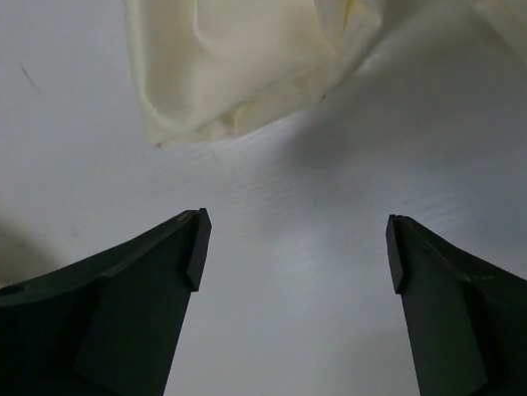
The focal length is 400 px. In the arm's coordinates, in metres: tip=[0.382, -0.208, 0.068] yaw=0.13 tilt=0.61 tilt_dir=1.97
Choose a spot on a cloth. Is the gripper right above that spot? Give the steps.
Cloth: pixel (247, 24)
Going straight down, the gripper lands at: (316, 185)
Gap right in the picture ≈ -0.029 m
Gap up in the picture ≈ 0.072 m
Picture right, in the arm's axes = (cos(yaw), sin(yaw)) = (cos(0.13), sin(0.13)) = (0.992, 0.130)
Picture up, in the arm's axes = (-sin(yaw), cos(yaw)) = (-0.130, 0.992)
Move = gap right * picture right + gap up * picture up = -0.029 * (0.992, 0.130) + 0.072 * (-0.130, 0.992) = (-0.038, 0.068) m
New position = tip + move = (0.382, -0.208) + (-0.038, 0.068) = (0.344, -0.140) m
Length of the move = sqrt((-0.038)^2 + 0.068^2) = 0.078 m
Lined up (within 0.02 m)? 0.078 >= 0.02, so no
